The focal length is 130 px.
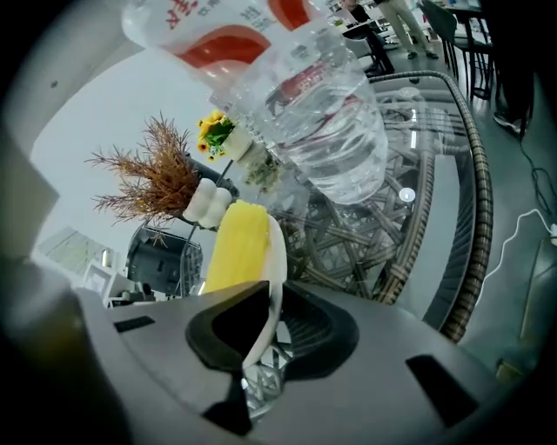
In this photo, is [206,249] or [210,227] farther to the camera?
[206,249]

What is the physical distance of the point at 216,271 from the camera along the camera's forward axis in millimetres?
125

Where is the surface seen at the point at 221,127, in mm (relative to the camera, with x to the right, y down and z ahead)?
(-168, -277, 329)

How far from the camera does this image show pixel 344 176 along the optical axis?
0.08 m

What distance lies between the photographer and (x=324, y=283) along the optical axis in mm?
102

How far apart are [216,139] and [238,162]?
4.24 inches

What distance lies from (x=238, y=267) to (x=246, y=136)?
435mm

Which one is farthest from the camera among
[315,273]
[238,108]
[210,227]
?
[210,227]

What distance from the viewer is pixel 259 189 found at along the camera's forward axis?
0.25 m

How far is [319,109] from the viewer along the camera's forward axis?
0.04 m

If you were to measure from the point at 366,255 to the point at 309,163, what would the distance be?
8.0 cm

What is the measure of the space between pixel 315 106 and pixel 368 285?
0.11 metres

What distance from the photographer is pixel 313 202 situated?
14.6 cm

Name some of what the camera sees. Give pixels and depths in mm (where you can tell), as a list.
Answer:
- big clear bottle (326, 131)
- corn (238, 247): 124 mm

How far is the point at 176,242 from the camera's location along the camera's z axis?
119.4 cm

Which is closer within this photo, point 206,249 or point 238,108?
point 238,108

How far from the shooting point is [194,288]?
281 mm

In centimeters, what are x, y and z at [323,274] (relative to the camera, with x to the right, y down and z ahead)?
(4.0, 4.8, 10.7)
